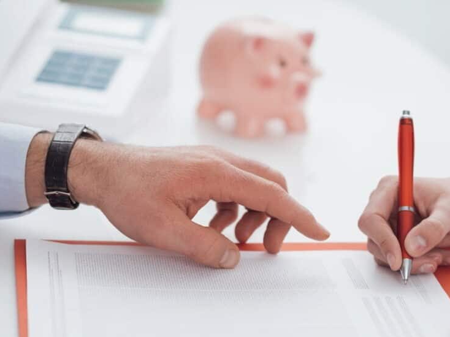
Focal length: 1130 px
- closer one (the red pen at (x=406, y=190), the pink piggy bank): red pen
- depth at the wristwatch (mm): 819
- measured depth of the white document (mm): 751
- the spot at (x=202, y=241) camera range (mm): 793
